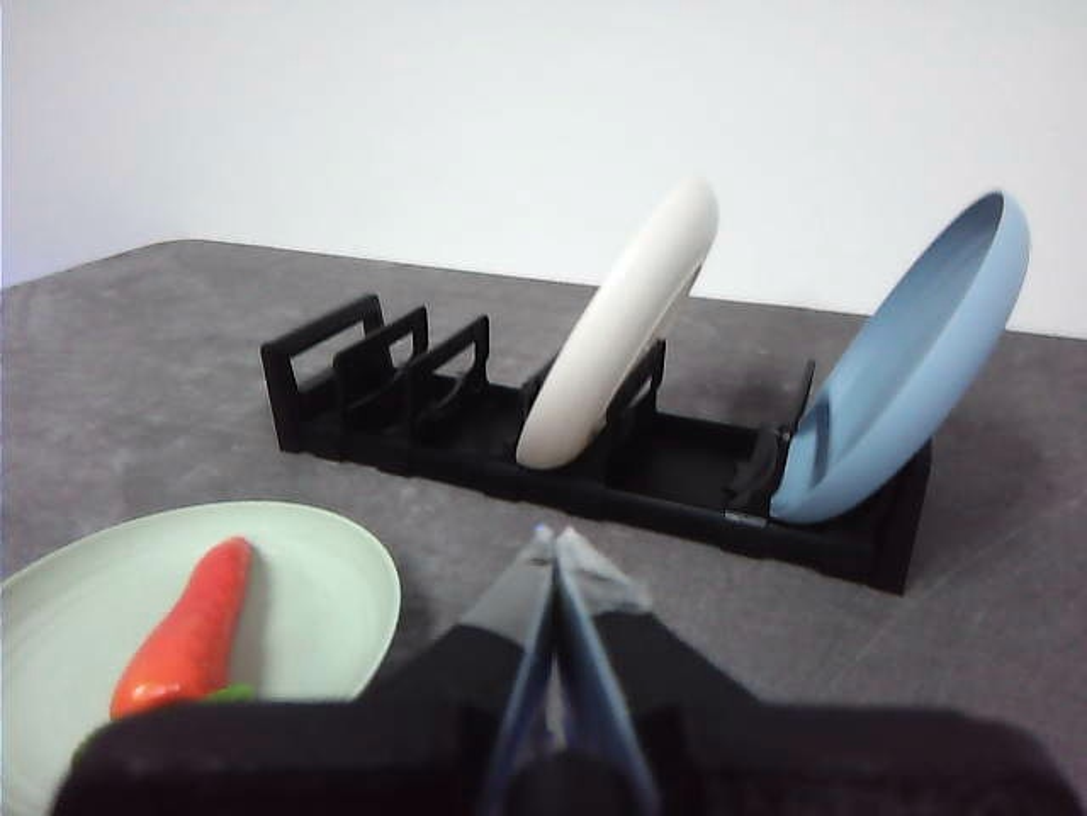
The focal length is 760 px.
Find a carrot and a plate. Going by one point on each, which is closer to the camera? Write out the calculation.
Carrot: at (182, 662), depth ~ 29.9 cm
Plate: at (867, 386), depth ~ 44.8 cm
Compare the depths: 29.9 < 44.8
Closer to the camera: carrot
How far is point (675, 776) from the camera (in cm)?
6.2
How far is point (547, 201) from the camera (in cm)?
80.7
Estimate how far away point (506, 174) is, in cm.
81.1
